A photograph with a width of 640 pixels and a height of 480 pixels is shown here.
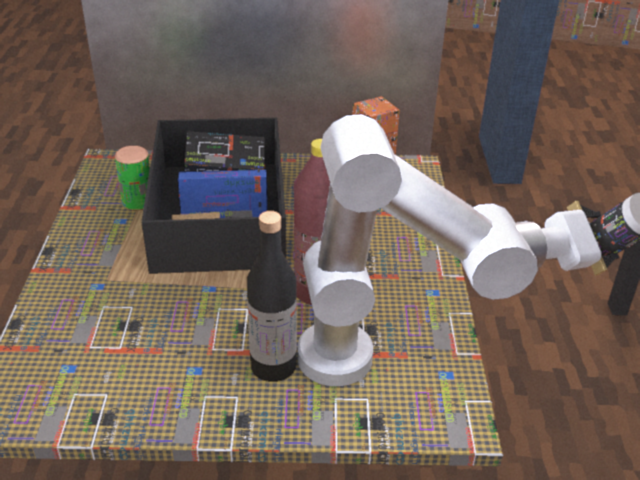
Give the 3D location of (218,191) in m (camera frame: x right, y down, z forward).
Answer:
(-0.204, -0.097, 1.592)

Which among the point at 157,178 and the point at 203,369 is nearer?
the point at 203,369

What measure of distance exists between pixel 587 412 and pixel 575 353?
22.5 centimetres

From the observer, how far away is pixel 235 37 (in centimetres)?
187.6

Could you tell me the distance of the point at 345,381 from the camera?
127.4cm

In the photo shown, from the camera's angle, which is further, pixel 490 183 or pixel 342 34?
pixel 490 183

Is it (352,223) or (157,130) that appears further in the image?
(157,130)

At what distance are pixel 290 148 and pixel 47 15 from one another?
111.76 inches

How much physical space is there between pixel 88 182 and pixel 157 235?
1.265ft

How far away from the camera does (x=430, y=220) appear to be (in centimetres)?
109.4

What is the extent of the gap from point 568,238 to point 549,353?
1.235m

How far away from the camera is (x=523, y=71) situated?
2774mm

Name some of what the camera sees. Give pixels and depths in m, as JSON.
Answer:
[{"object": "bottle", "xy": [271, 306], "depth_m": 1.187}, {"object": "box", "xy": [223, 193], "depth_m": 1.595}]

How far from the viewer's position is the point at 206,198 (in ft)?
5.237

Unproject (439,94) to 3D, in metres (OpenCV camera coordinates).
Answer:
(0.550, -0.670, 3.655)

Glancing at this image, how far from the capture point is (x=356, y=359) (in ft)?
4.207

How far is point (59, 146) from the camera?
3221 mm

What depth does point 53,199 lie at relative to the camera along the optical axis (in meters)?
2.920
